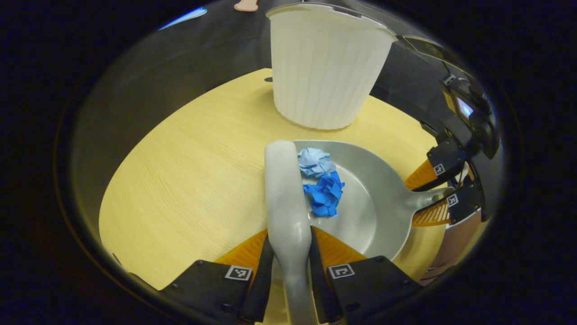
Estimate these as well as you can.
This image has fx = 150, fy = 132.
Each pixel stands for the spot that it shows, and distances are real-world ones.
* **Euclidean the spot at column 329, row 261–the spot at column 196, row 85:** 0.50 meters.
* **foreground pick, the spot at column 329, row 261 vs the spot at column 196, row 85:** The spot at column 329, row 261.
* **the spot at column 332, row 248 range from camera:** 0.09 meters.
